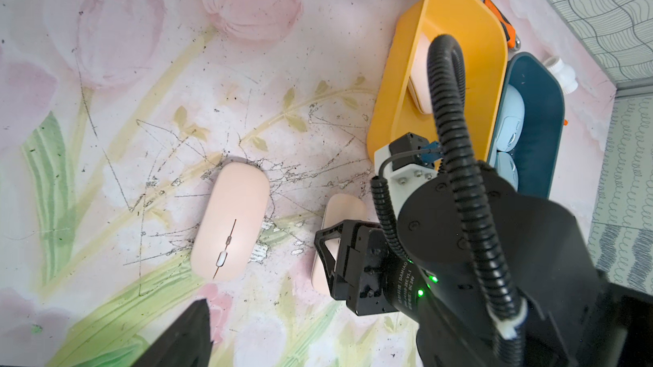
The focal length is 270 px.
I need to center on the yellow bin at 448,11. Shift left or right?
Right
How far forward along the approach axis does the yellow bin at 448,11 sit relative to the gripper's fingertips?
~0.351 m
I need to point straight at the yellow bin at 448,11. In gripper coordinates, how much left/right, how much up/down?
Right by 0.180 m; up by 0.094 m
